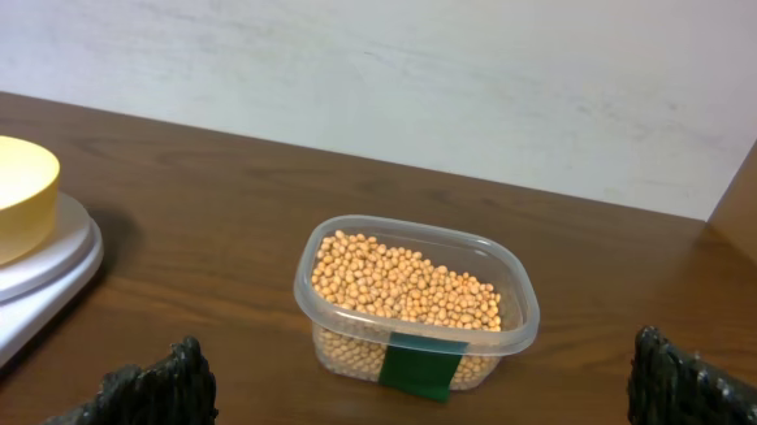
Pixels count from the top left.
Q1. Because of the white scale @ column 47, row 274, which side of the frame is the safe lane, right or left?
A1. right

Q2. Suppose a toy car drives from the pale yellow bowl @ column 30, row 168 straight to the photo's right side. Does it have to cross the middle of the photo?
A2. yes

